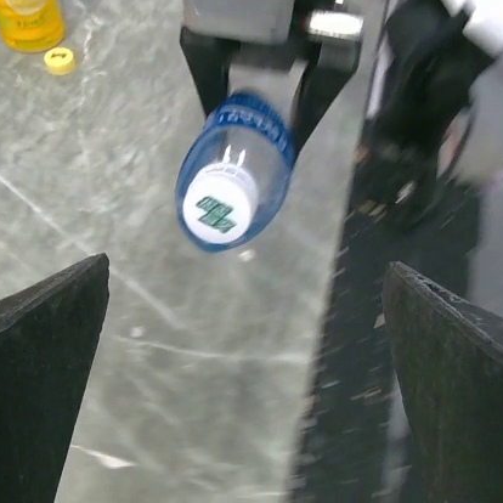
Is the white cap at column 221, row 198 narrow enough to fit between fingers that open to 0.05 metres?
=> yes
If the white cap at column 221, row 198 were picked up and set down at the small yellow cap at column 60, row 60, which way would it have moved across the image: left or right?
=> left
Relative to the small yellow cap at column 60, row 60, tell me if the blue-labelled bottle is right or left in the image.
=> right
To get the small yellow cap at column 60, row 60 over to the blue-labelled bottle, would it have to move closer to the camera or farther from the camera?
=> closer
